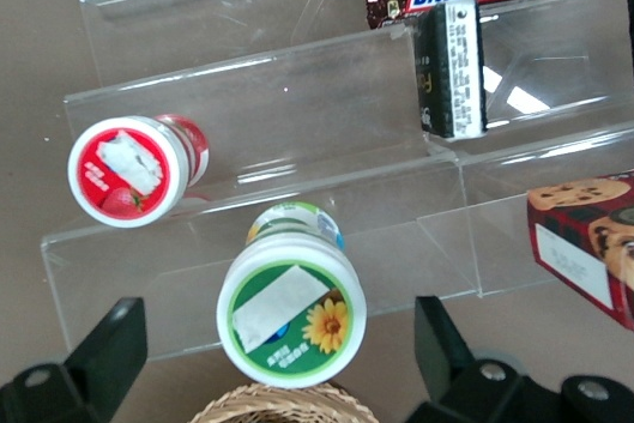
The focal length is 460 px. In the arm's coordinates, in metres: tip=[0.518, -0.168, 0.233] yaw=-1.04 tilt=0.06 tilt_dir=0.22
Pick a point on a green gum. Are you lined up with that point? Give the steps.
Green gum: at (290, 308)
Where the gripper would land: (283, 288)
Error right in the picture ≈ 0.003 m
Error up in the picture ≈ -0.007 m
Picture right, in the arm's axes = (cos(yaw), sin(yaw)) = (cos(-1.04), sin(-1.04)) = (0.506, -0.862)
Picture up, in the arm's axes = (-sin(yaw), cos(yaw)) = (0.862, 0.506)
Move = error right × picture right + error up × picture up = 0.003 × (0.506, -0.862) + (-0.007) × (0.862, 0.506) = (-0.005, -0.006) m
New position = tip + move = (0.518, -0.168) + (-0.005, -0.006) = (0.513, -0.174) m
Length of the move = √((-0.005)² + (-0.006)²) = 0.008 m
Lined up (within 0.02 m)? 0.008 < 0.02, so yes
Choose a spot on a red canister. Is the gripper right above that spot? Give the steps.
Red canister: at (126, 170)
Where the gripper would land: (283, 288)
Error right in the picture ≈ -0.078 m
Error up in the picture ≈ 0.037 m
Picture right, in the arm's axes = (cos(yaw), sin(yaw)) = (cos(-1.04), sin(-1.04)) = (0.506, -0.862)
Picture up, in the arm's axes = (-sin(yaw), cos(yaw)) = (0.862, 0.506)
Move = error right × picture right + error up × picture up = -0.078 × (0.506, -0.862) + 0.037 × (0.862, 0.506) = (-0.008, 0.086) m
New position = tip + move = (0.518, -0.168) + (-0.008, 0.086) = (0.510, -0.082) m
Length of the move = √((-0.008)² + 0.086²) = 0.086 m
Lined up (within 0.02 m)? 0.086 ≥ 0.02, so no
